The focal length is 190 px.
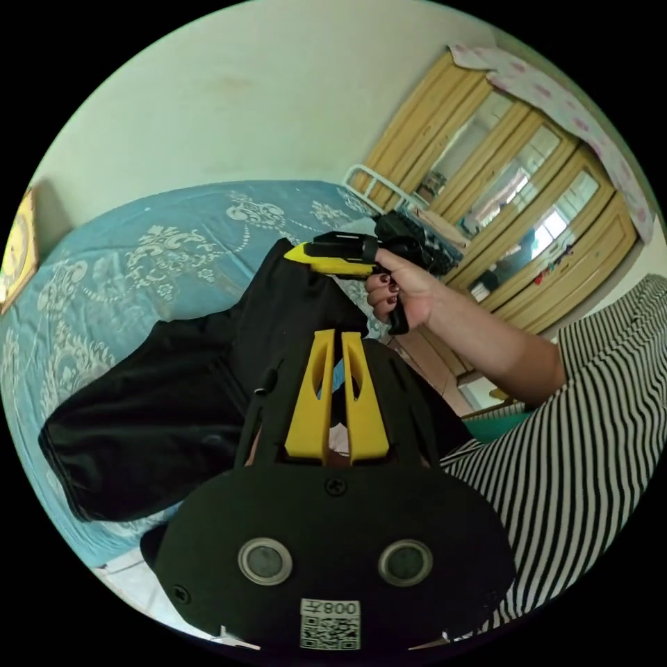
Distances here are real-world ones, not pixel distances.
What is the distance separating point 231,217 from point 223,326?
453 mm

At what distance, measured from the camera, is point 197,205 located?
490mm

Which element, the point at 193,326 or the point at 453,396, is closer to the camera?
the point at 193,326

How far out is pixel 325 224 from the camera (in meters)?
0.766

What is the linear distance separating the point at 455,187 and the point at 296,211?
109.2 cm

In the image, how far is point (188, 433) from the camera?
0.236 meters

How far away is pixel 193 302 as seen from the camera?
347 millimetres

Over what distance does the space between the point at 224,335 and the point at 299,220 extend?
587 mm

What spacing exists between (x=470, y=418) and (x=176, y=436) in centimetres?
92.2

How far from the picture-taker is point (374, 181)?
1136mm

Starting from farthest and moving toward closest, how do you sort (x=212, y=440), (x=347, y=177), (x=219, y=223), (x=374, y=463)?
(x=347, y=177), (x=219, y=223), (x=212, y=440), (x=374, y=463)

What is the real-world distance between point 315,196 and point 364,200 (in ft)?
1.770

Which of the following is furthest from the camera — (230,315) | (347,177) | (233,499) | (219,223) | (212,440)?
(347,177)

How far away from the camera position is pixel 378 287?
0.248 m

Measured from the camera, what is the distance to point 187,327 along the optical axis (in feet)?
1.043

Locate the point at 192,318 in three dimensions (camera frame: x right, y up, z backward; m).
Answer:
(-0.295, 0.046, -0.334)

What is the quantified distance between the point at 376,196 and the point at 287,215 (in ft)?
3.061

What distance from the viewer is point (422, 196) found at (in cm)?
108.9

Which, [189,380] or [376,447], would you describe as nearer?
[376,447]

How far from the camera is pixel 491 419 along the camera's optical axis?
21.48 inches

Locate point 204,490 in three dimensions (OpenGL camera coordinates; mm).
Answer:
(-42, -47, -42)

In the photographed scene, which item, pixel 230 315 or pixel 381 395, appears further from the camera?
pixel 230 315

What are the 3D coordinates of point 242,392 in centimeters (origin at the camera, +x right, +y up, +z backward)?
(-15.9, -8.7, -29.9)
